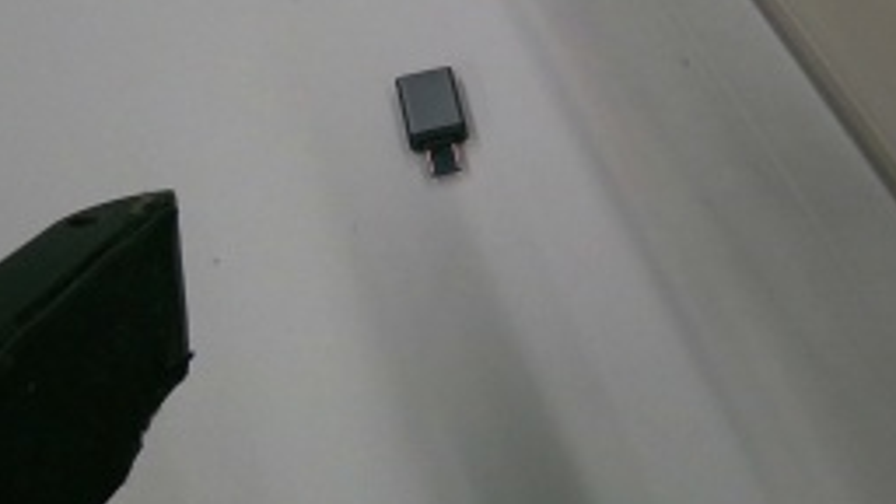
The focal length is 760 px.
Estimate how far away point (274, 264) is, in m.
0.179
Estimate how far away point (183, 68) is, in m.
0.199
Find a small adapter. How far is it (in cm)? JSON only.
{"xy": [435, 120], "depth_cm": 18.5}
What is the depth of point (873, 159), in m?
0.187
